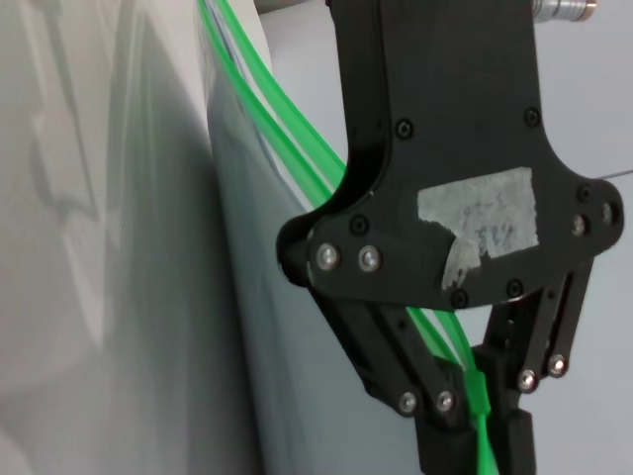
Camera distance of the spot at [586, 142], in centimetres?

50.2 centimetres

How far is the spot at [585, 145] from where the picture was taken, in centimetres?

50.1 centimetres

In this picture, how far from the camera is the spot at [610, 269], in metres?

0.458 metres

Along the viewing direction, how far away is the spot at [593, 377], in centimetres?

42.5 centimetres

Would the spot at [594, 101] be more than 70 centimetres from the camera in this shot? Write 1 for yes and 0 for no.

0

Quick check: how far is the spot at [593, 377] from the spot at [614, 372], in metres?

0.015 metres

